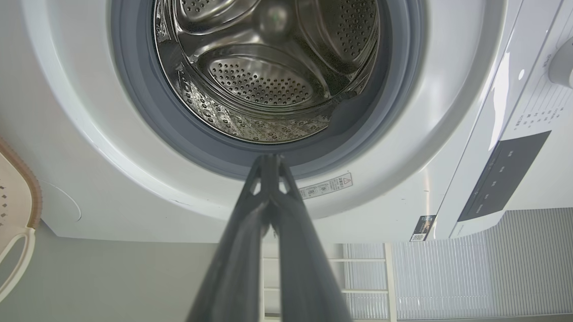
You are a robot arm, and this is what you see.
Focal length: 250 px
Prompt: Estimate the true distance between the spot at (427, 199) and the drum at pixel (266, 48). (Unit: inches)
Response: 19.7

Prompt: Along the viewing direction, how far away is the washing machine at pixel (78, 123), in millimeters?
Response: 312

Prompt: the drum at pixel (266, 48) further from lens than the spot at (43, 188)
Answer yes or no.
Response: yes

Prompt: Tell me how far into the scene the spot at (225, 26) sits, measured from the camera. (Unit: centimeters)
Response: 60.2

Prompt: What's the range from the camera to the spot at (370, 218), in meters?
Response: 0.406

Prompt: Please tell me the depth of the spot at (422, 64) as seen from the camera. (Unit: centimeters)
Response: 27.7

